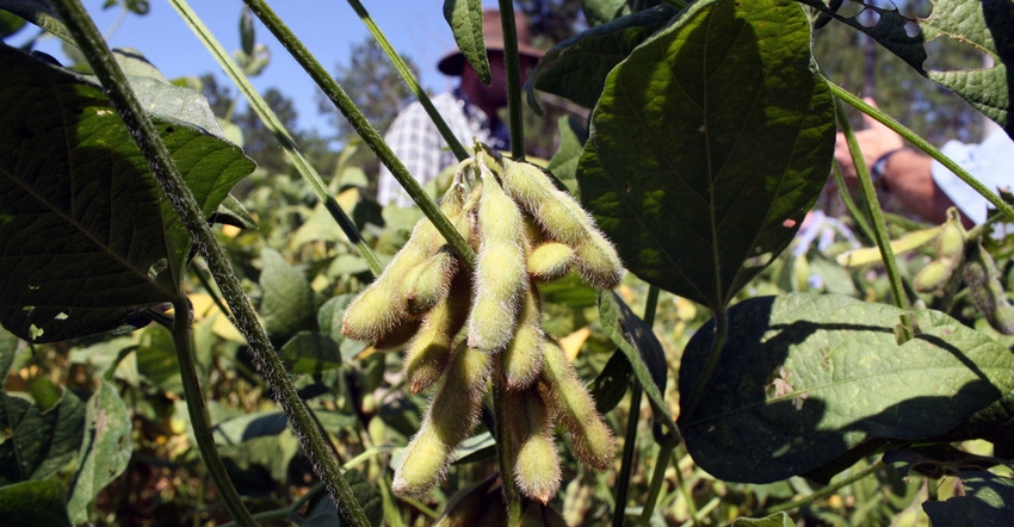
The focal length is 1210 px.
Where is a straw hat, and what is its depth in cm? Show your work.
Location: (493, 42)
Endpoints: (437, 63), (527, 28)
Span in the image = √((527 − 437)² + (63 − 28)²) = 97 px
True span ≈ 33.0 cm
Depth = focal length × true span / span in the image = 1210 × 33.0 / 97 = 411.6 cm
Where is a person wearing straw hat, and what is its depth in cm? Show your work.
Location: (456, 110)
Endpoints: (379, 203), (527, 24)
Span in the image = √((527 − 379)² + (203 − 24)²) = 232 px
True span ≈ 61.2 cm
Depth = focal length × true span / span in the image = 1210 × 61.2 / 232 = 319.2 cm
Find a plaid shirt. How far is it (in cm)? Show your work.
Location: (431, 143)
Endpoints: (377, 181), (481, 110)
Span in the image = √((481 − 377)² + (181 − 110)²) = 126 px
True span ≈ 32.4 cm
Depth = focal length × true span / span in the image = 1210 × 32.4 / 126 = 311.1 cm
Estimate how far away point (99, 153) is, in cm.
106.0
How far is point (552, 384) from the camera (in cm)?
106.2
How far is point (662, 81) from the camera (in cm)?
109.1
